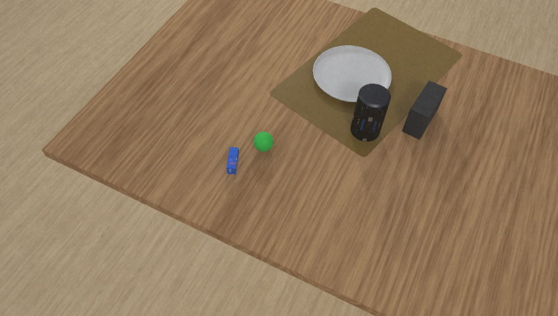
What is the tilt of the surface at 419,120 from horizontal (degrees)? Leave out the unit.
90

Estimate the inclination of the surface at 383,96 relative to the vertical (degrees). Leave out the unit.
90

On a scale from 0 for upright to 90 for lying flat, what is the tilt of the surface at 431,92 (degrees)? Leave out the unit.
90

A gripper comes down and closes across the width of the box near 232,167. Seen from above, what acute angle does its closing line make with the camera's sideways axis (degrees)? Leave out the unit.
2

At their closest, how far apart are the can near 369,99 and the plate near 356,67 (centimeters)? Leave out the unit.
4.1

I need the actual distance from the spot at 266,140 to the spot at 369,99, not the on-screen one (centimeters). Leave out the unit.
22.8

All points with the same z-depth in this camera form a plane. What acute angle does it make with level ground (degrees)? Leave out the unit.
35

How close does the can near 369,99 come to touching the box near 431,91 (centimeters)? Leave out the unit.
5.1

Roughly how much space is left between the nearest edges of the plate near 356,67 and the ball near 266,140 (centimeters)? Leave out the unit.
18.8

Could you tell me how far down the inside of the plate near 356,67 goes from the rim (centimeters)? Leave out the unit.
1.0

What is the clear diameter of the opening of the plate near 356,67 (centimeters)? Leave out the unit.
18.7

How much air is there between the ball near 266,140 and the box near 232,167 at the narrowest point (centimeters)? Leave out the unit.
3.4

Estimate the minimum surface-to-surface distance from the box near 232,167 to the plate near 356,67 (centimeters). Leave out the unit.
25.9

